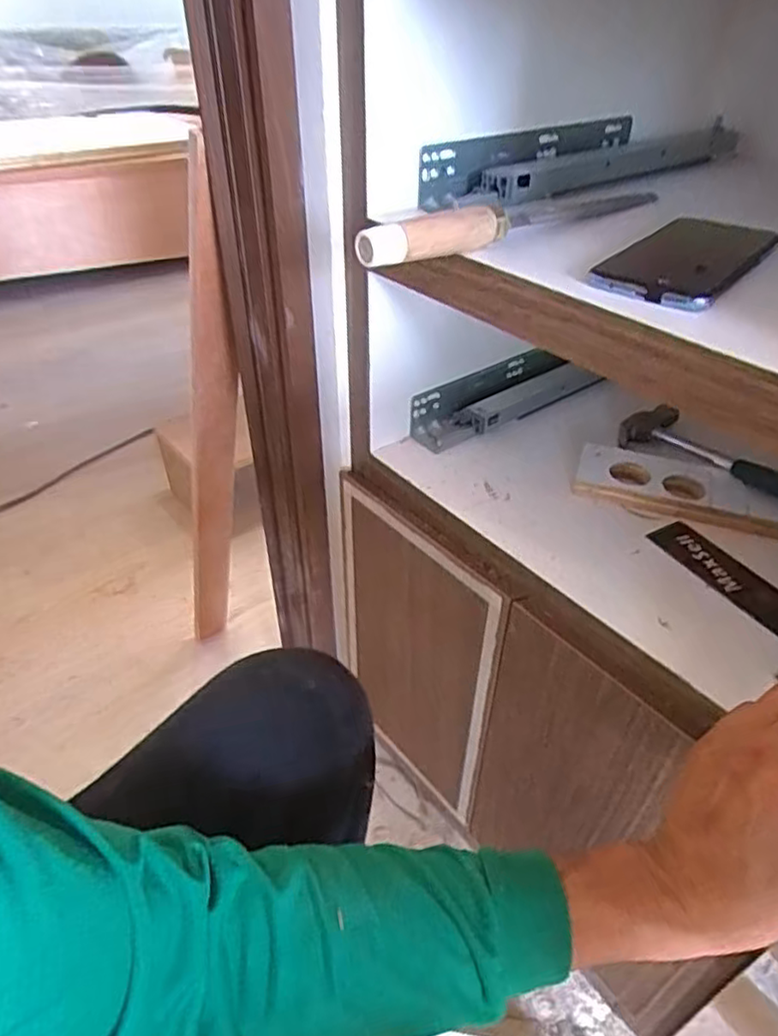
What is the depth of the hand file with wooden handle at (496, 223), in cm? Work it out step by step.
Endpoints: (355, 251), (657, 196)
Physical size ≈ 21.7 cm
Apparent size = √((657 - 355)² + (251 - 196)²) = 307 px
Focal length ≈ 640 px
Depth = focal length · physical size / apparent size = 640 · 21.7 / 307 = 45.2 cm
